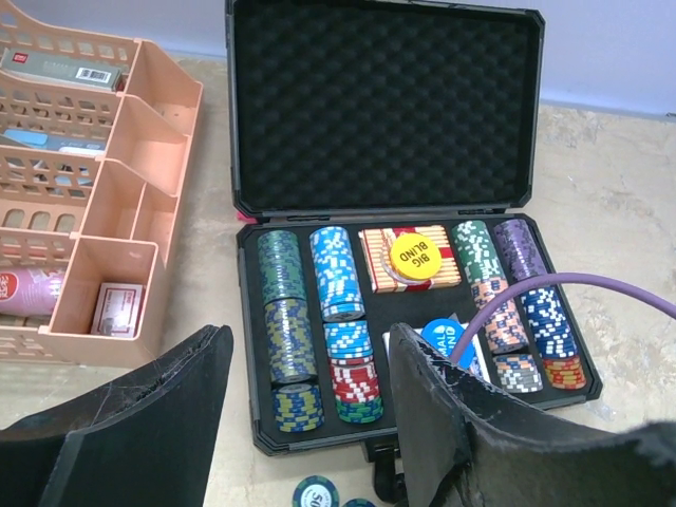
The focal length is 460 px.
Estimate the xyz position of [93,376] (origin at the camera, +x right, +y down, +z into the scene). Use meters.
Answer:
(-0.215, 0.108, 0.392)

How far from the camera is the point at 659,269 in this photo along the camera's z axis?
0.593m

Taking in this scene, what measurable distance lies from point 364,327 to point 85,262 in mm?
243

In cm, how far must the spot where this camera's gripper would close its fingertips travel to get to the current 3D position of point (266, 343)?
24.9

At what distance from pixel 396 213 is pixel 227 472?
0.963 ft

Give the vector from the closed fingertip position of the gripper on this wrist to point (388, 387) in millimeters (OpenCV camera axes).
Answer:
(53, 89, 245)

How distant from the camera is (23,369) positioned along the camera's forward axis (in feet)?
1.258

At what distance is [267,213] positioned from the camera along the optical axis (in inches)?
17.39

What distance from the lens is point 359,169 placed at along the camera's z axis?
47.8cm

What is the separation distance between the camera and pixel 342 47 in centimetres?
44.6

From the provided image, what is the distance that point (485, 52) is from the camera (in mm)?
485

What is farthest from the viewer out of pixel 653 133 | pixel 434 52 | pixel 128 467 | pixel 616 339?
pixel 653 133

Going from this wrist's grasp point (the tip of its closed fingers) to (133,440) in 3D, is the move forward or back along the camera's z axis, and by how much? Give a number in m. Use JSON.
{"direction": "back", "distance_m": 0.075}

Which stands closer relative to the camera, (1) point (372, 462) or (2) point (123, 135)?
(1) point (372, 462)

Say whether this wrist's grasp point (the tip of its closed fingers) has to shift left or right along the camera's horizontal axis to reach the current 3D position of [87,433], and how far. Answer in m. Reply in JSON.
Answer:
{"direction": "left", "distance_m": 0.025}

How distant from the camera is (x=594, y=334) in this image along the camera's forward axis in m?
0.525

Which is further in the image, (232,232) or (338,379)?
(232,232)

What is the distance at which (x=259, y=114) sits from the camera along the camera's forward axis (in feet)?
1.436

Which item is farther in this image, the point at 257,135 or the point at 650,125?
the point at 650,125

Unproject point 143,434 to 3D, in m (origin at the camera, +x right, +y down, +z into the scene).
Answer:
(-0.033, 0.031, 0.077)

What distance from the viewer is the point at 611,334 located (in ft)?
1.734

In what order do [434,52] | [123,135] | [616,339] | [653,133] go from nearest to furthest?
[123,135] < [434,52] < [616,339] < [653,133]

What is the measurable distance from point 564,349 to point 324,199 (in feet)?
0.899

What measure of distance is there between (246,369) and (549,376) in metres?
0.286

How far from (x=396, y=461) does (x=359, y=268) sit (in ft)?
0.569

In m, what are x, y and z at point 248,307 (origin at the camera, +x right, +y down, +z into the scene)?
(-0.079, 0.048, 0.400)

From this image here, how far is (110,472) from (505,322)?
409 mm
